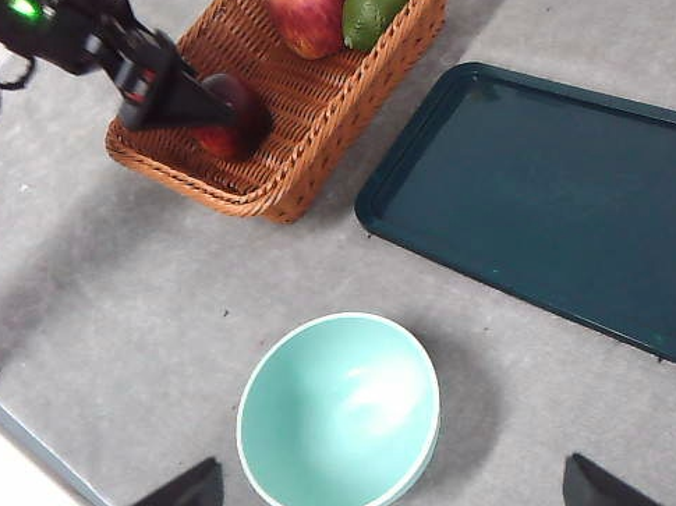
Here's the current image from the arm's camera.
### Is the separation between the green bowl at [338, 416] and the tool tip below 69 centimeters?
yes

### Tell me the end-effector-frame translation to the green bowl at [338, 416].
left 3.6 centimeters, then down 12.9 centimeters, then forward 25.2 centimeters

